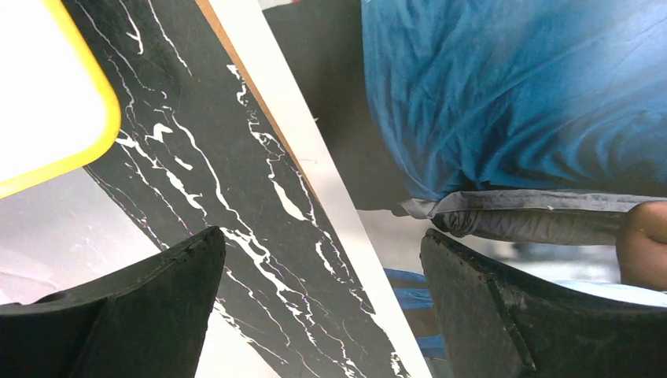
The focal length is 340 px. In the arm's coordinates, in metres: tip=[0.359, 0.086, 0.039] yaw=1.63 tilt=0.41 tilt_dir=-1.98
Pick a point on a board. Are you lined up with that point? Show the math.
Board: pixel (195, 171)
Going straight down, the gripper lands at: (334, 209)
Gap right in the picture ≈ -0.083 m
Gap up in the picture ≈ -0.003 m
Picture right, in the arm's axes = (cos(yaw), sin(yaw)) = (cos(1.63), sin(1.63)) = (-0.059, 0.998)
Picture up, in the arm's axes = (-sin(yaw), cos(yaw)) = (-0.998, -0.059)
Move = gap right · picture right + gap up · picture up = -0.083 · (-0.059, 0.998) + (-0.003) · (-0.998, -0.059) = (0.008, -0.083) m
Target = tip + move = (0.359, 0.086) + (0.008, -0.083) = (0.367, 0.003) m
Length of the move = √(0.008² + (-0.083)²) = 0.083 m
Lined up (within 0.02 m)? 0.083 ≥ 0.02, so no
